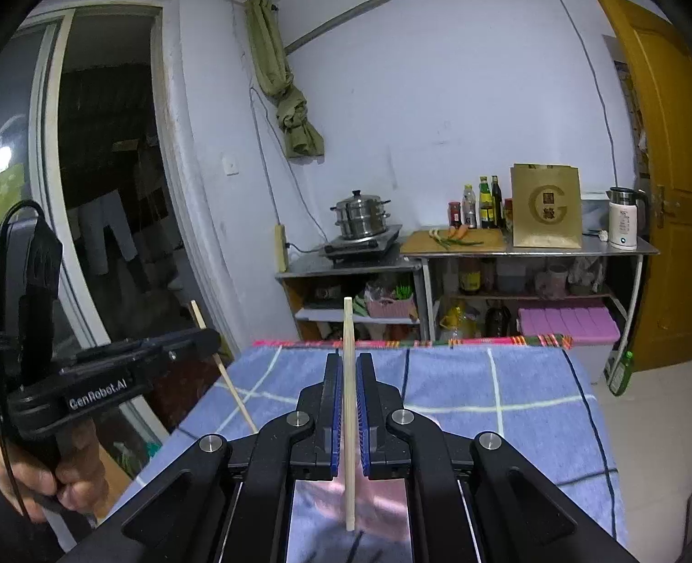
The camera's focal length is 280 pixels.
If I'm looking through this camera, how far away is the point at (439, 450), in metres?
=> approximately 0.063 metres
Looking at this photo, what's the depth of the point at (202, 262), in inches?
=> approximately 45.4 inches
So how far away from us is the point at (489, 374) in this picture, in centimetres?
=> approximately 44.2 centimetres
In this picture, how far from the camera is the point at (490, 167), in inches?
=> approximately 48.2 inches
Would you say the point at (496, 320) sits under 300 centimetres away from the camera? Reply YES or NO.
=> YES
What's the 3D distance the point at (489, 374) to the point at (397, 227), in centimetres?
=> approximately 107.9 centimetres
